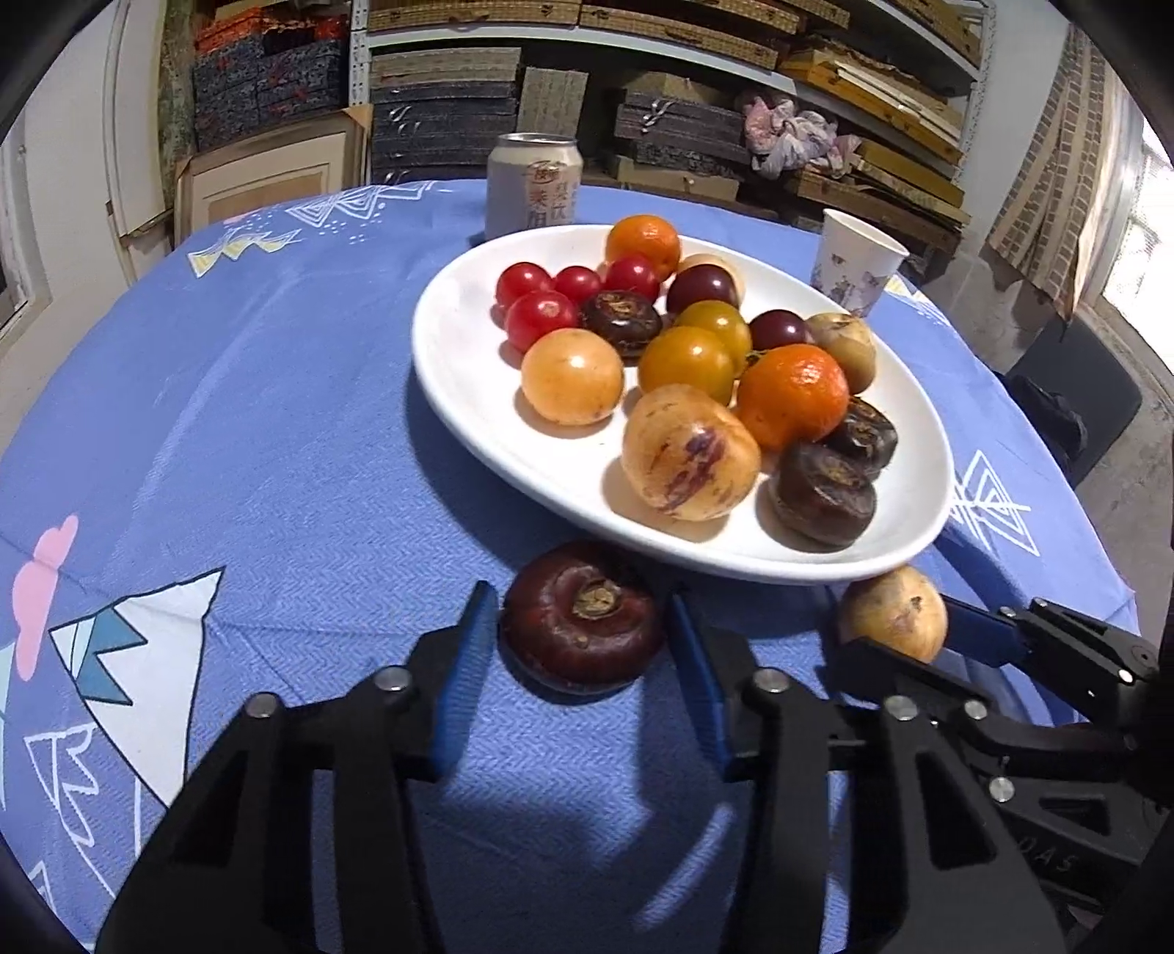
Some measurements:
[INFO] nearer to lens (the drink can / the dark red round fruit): the dark red round fruit
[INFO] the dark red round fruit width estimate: 4.1 cm
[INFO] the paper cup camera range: 24.8 cm
